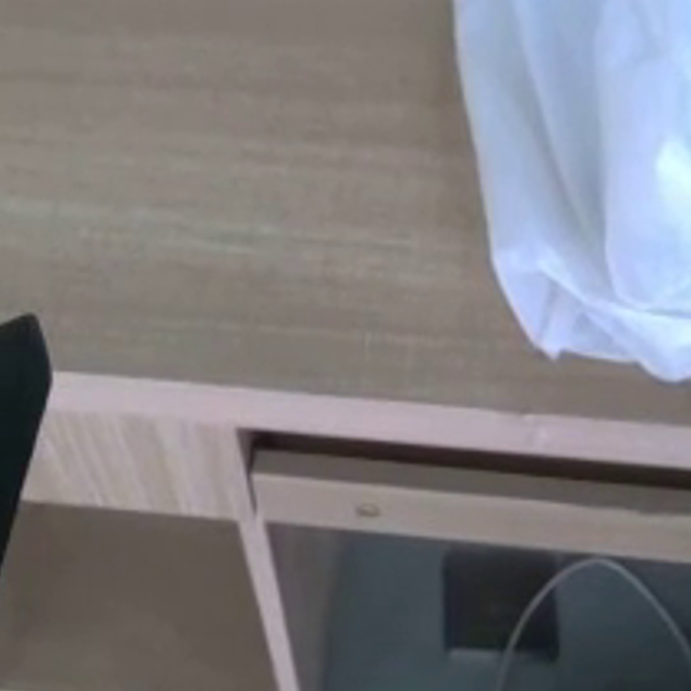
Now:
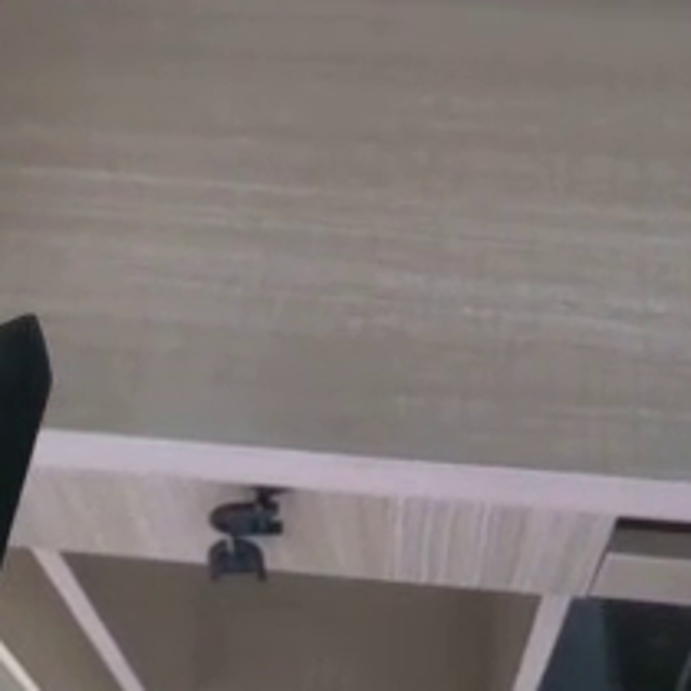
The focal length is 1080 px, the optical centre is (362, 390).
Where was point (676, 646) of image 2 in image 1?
[512, 605]
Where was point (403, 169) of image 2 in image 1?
[56, 106]
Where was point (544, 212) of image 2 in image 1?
[179, 144]
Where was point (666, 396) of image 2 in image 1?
[250, 309]
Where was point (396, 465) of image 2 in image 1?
out of view
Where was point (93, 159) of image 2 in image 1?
out of view
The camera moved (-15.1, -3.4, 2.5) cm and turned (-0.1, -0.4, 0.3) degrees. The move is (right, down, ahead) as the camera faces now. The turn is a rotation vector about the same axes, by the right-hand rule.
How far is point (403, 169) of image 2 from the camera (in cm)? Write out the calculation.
Same point in image 1: (56, 106)
Lens distortion: small
Corrected for the turn = (56, 106) rotated by (0.1, 0.4, -0.3) degrees = (63, 106)
Disparity in x = 63 − 403 = -340 px
Pixels from centre = 63 − 362 = -299 px
Depth = (focal length × move right − pixels from centre × move ahead) / disparity = (1080 × (-15.1) − (-299) × 2.5) / (-340) = (-16308 − (-747.5)) / (-340) = -15560.5 / (-340) = 45.8 cm
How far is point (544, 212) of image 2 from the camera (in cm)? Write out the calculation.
Same point in image 1: (179, 144)
Lens distortion: small
Corrected for the turn = (179, 144) rotated by (0.1, 0.4, -0.3) degrees = (185, 143)
Disparity in x = 185 − 544 = -359 px
Pixels from centre = 185 − 362 = -177 px
Depth = (focal length × move right − pixels from centre × move ahead) / disparity = (1080 × (-15.1) − (-177) × 2.5) / (-359) = (-16308 − (-442.5)) / (-359) = -15865.5 / (-359) = 44.2 cm
